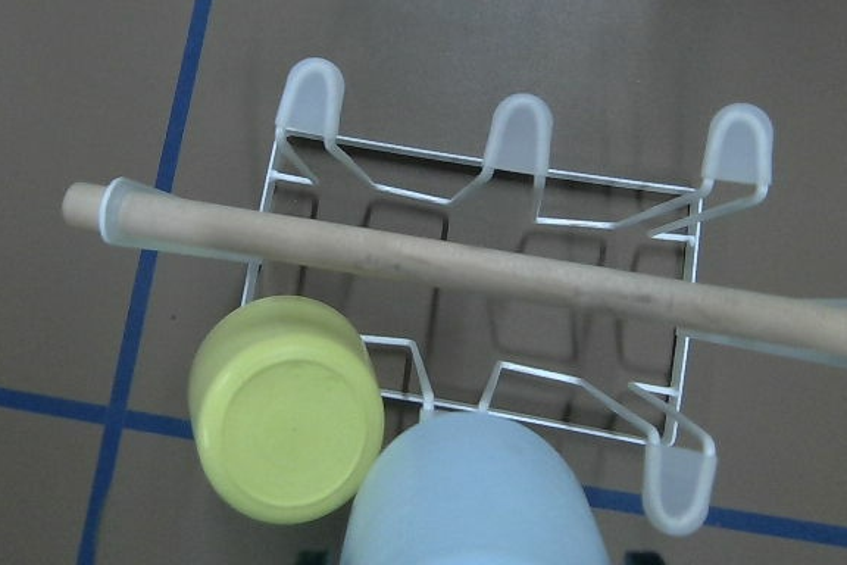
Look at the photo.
Input: What does the yellow cup at pixel (284, 392) measure across?
A. 9.3 inches
B. 4.6 inches
C. 2.2 inches
D. 18.9 inches
Output: C
Input: Report the depth value at the yellow cup at pixel (284, 392).
A. 16.5 inches
B. 11.6 inches
C. 8.2 inches
Output: C
